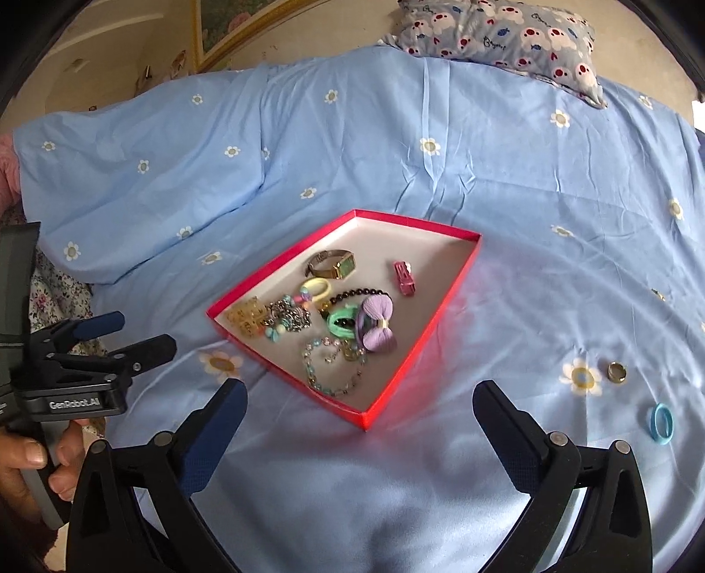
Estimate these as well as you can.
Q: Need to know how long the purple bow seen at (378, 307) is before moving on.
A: 4.8 centimetres
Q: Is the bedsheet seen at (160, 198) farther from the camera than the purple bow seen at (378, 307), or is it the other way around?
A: the bedsheet
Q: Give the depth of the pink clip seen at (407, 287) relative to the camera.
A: 28.5 centimetres
